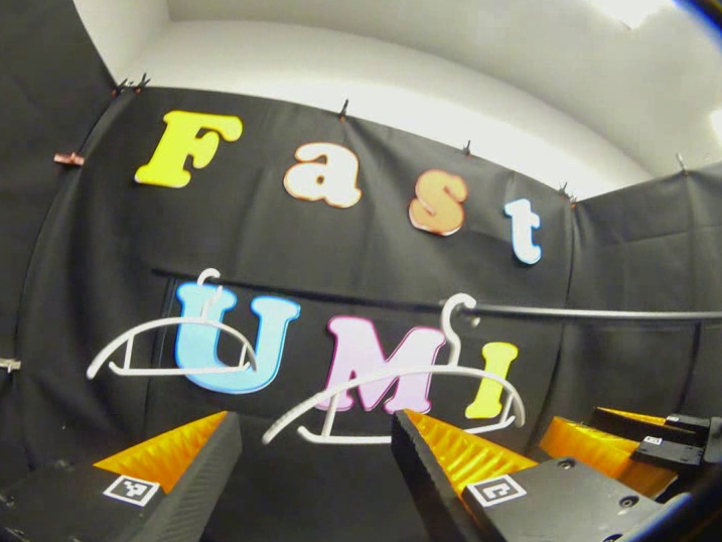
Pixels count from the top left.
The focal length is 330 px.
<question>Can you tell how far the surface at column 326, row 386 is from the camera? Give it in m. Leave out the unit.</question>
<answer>0.773</answer>
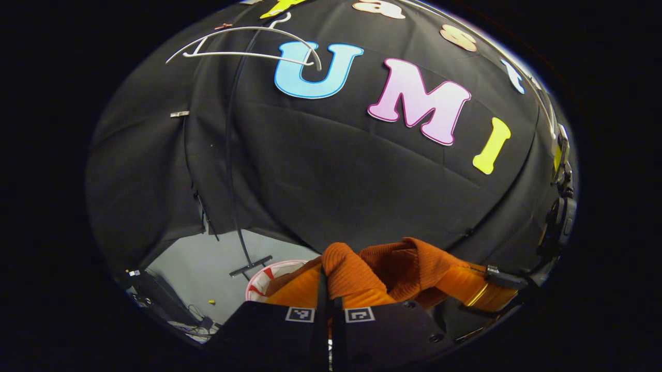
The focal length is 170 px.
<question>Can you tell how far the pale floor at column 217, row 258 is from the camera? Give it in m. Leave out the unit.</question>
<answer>0.794</answer>
